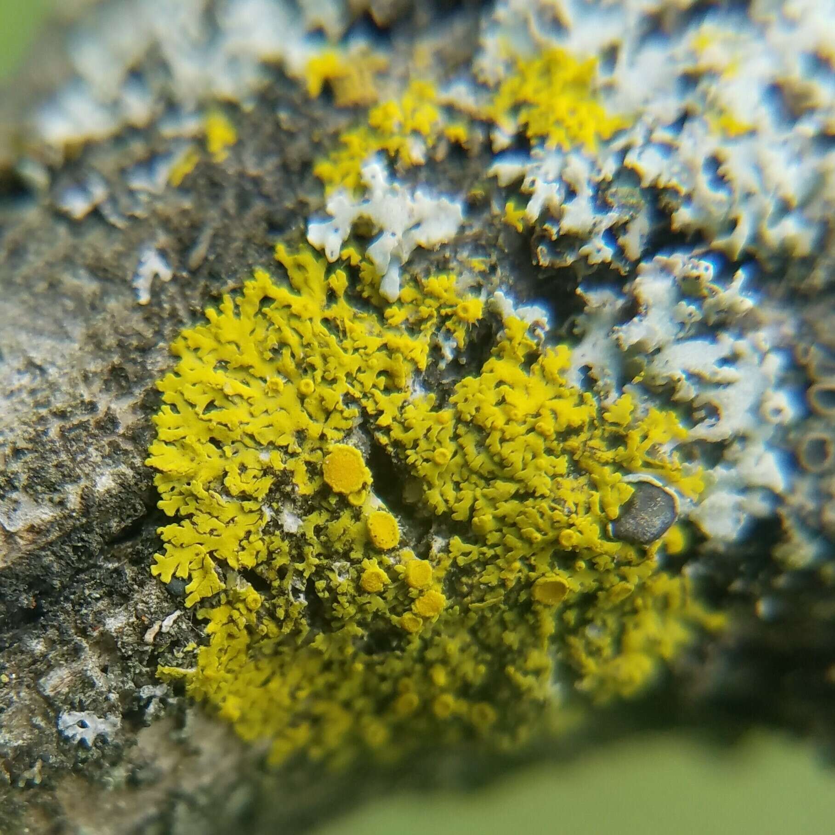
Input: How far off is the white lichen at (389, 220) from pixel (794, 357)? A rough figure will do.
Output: 1 centimetre
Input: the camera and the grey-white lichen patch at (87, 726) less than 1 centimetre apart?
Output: nope
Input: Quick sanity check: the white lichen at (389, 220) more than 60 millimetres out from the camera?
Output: nope
